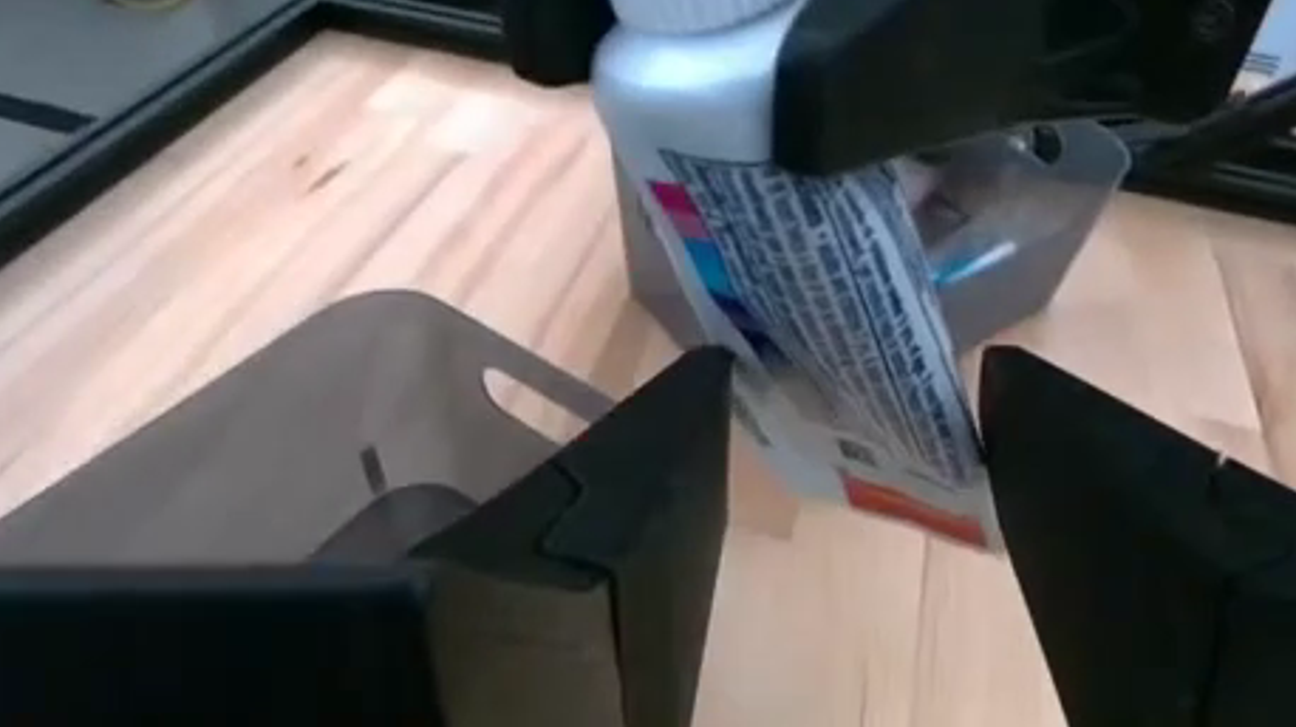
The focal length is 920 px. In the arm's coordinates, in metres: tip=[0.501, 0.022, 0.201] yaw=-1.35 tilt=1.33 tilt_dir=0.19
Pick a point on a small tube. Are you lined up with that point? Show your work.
Small tube: at (717, 89)
Spot straight below the gripper: (861, 394)
Offset right in the image ≈ -0.020 m
Offset up in the image ≈ -0.018 m, ignoring height (the point only appears above the landing spot because of the viewpoint)
Image right, in the arm's axes = (cos(yaw), sin(yaw)) = (cos(-1.35), sin(-1.35)) = (0.219, -0.976)
Image up, in the arm's axes = (-sin(yaw), cos(yaw)) = (0.976, 0.219)
Move = offset right * image right + offset up * image up = -0.020 * (0.219, -0.976) + (-0.018) * (0.976, 0.219) = (-0.022, 0.016) m
New position = tip + move = (0.501, 0.022) + (-0.022, 0.016) = (0.479, 0.038) m
Length of the move = sqrt((-0.022)^2 + 0.016^2) = 0.027 m
Lined up (within 0.02 m)? 0.027 >= 0.02, so no
